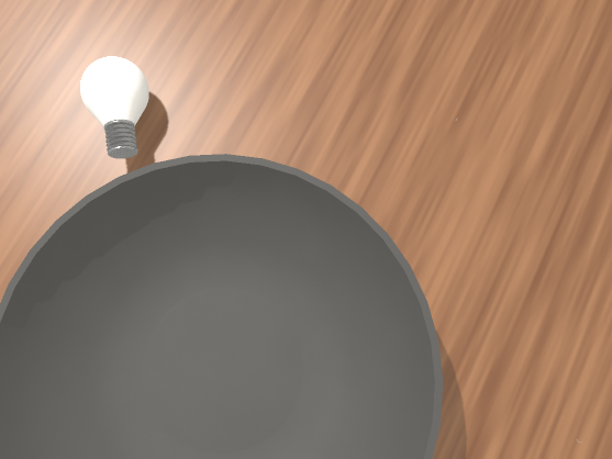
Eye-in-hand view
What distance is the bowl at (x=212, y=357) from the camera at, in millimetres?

Around 233 mm.

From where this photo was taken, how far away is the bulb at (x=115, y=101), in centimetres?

23.3 cm from the camera.

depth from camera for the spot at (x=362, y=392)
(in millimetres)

It's about 223 mm away.

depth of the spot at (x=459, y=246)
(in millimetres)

Roughly 253 mm from the viewpoint.

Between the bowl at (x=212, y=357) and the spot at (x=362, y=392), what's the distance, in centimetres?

6.7 cm or so.

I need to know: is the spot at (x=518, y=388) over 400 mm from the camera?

No

